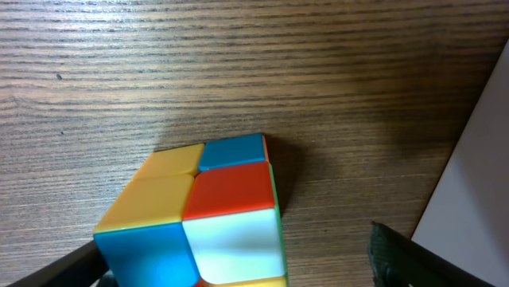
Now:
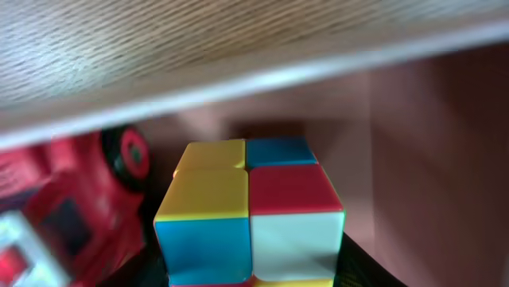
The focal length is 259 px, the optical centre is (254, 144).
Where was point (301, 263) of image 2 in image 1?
moved
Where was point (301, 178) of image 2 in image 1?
on the gripper
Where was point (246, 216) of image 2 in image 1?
moved
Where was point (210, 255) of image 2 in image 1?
moved
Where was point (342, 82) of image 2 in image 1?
out of view
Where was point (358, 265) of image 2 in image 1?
on the gripper
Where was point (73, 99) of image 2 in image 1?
out of view
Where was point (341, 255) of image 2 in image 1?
on the gripper
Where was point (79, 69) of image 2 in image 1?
out of view
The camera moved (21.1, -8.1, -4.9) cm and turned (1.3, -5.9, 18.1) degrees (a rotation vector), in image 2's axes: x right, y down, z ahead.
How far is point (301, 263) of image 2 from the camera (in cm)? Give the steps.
In image 1: it moved, so can't triangulate
Depth by eye: about 7.5 cm
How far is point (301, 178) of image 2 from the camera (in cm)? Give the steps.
In image 1: it moves with the camera, so can't triangulate
Depth by eye: about 8.3 cm
